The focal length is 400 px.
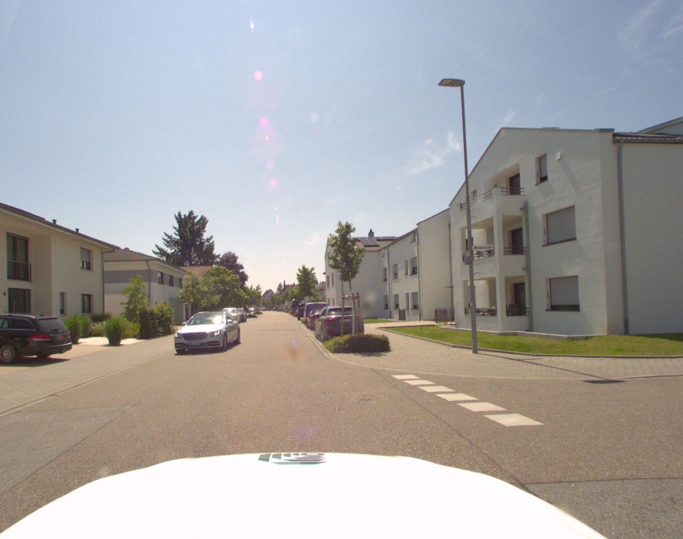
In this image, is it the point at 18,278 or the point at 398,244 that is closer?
the point at 18,278

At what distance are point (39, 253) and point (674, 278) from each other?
28.6m

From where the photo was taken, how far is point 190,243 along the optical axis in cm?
7604

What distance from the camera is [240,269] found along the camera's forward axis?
255 feet

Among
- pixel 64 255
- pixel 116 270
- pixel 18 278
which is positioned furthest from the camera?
pixel 116 270

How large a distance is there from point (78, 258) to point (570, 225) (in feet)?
84.4

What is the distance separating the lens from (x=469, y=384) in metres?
7.84

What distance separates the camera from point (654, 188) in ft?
57.3

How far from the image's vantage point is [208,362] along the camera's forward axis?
36.9 feet

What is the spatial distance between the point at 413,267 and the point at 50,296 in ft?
87.8

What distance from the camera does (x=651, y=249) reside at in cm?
1721

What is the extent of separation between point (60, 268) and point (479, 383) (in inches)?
879

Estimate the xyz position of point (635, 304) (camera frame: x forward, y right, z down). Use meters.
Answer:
(16.85, 10.84, 1.39)

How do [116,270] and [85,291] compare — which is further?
[116,270]

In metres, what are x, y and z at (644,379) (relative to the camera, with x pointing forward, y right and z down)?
(8.34, 5.59, 2.08)

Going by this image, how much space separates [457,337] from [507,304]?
26.1 feet

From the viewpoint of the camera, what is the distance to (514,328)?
20.2 m

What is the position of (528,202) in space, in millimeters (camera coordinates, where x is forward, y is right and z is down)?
(20746, 8546, -3031)

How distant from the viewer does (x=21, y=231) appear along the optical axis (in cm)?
1823

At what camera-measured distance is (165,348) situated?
1638 centimetres

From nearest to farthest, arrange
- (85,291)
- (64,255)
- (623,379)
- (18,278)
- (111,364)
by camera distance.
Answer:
(623,379) → (111,364) → (18,278) → (64,255) → (85,291)

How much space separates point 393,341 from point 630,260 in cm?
919

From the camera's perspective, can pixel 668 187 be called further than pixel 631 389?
Yes
